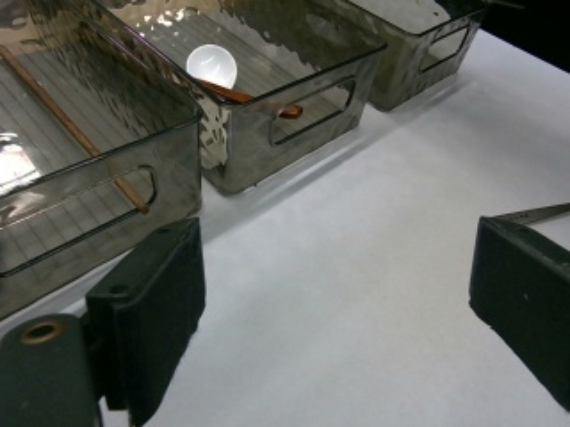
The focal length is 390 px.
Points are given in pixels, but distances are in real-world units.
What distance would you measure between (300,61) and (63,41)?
0.20 metres

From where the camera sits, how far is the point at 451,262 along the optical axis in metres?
0.26

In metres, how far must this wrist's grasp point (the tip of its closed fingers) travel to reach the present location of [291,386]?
0.12

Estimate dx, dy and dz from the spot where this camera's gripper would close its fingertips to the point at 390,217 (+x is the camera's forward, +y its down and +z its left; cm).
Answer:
(16.6, -0.4, -6.1)

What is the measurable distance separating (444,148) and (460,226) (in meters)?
0.09

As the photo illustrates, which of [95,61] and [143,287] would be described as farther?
[95,61]

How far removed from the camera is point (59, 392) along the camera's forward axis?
0.171 ft

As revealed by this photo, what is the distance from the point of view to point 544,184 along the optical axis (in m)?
0.33

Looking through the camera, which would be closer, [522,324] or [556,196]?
[522,324]

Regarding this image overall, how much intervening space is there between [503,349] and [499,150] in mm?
203

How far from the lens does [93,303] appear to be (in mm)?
66

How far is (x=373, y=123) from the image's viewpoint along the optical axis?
34.9 cm

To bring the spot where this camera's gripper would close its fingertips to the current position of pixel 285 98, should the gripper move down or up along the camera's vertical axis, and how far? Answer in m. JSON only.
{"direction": "up", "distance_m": 0.078}

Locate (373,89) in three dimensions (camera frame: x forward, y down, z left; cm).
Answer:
(35.7, -11.6, -8.3)

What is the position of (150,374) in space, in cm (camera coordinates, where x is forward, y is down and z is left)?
(7.1, 2.9, 2.4)

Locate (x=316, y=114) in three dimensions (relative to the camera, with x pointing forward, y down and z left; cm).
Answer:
(34.4, -8.8, -2.8)

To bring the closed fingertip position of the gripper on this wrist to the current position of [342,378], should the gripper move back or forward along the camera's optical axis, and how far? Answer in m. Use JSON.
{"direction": "forward", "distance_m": 0.090}

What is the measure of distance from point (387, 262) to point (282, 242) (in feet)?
0.23

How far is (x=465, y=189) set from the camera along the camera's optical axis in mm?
309

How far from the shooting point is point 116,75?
28.8 cm

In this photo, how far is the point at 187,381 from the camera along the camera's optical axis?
19.3 cm

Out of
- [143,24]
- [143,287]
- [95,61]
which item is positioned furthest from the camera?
[143,24]

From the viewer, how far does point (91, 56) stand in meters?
0.31

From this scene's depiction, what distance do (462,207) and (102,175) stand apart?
0.25 m

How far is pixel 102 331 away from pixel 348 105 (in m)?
0.27

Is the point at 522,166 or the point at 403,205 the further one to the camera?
the point at 522,166

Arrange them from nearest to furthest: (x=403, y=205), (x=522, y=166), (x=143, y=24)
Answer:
(x=403, y=205) → (x=522, y=166) → (x=143, y=24)
